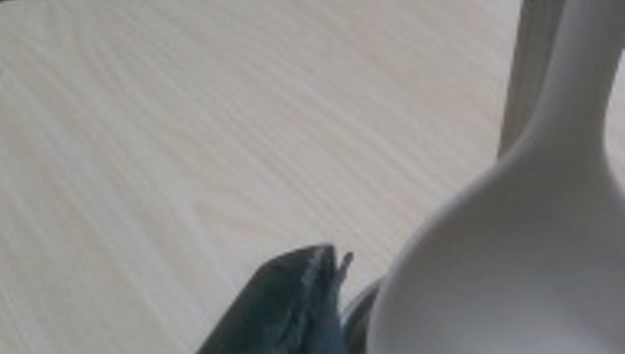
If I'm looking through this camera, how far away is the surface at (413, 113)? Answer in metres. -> 0.48 m
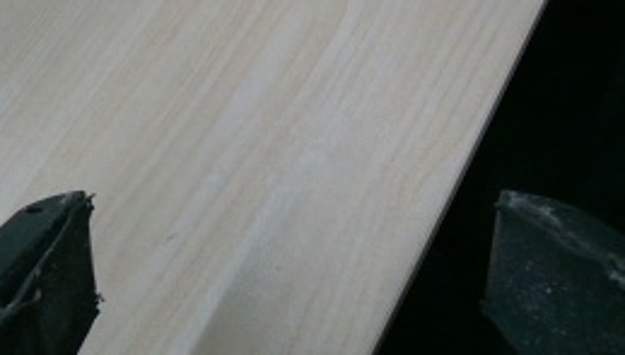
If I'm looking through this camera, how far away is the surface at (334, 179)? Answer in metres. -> 0.14 m
